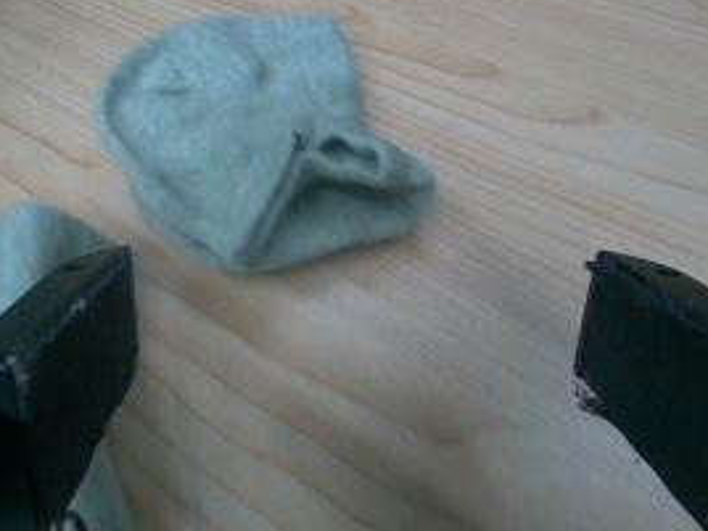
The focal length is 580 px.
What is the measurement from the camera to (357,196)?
14.6 cm

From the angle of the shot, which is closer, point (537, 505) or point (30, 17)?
point (537, 505)

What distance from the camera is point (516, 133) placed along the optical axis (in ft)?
0.568

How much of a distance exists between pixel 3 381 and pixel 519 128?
15.3 centimetres

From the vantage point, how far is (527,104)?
17.8 cm

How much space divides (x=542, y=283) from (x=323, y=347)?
5.9 cm

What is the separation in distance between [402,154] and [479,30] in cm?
8.1

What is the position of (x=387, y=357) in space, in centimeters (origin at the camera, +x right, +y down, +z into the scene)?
(0.8, 2.3, 14.2)

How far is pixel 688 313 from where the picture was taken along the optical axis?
7.9cm

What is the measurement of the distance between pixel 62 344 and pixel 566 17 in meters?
0.189

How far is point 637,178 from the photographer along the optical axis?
6.58 inches

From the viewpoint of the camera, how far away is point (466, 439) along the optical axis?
5.30 inches

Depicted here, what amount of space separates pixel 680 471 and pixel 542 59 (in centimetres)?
14.1

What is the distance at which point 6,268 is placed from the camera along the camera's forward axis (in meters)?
0.104

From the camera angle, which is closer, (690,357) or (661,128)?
(690,357)

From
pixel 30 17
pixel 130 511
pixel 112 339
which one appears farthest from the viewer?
pixel 30 17

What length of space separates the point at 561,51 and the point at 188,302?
0.458 feet

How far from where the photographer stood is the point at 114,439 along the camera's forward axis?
13.1 cm

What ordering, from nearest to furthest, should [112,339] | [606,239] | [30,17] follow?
[112,339], [606,239], [30,17]

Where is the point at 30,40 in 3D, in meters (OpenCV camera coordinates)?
(-0.113, -0.078, 0.188)

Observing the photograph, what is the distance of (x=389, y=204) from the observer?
14.6 centimetres

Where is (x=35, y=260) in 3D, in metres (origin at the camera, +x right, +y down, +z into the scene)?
(-0.056, -0.001, 0.096)

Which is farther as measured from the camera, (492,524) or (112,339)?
(492,524)
